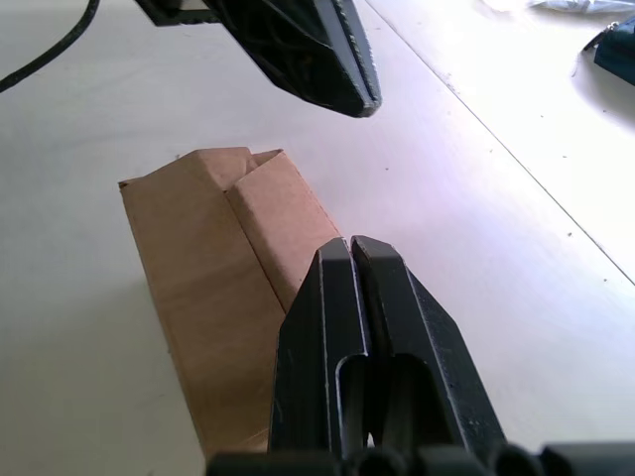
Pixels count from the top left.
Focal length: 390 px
<question>Give me the range from the camera to the spot at column 199, row 231.</question>
<answer>It's roughly 0.127 metres from the lens.</answer>
<question>Along the viewing direction, how far away is the spot at column 196, row 393?</question>
<answer>Its depth is about 0.099 metres.</answer>
<question>In this picture, how far from the camera is the spot at column 615, row 364?</question>
<answer>Its depth is about 0.179 metres.</answer>
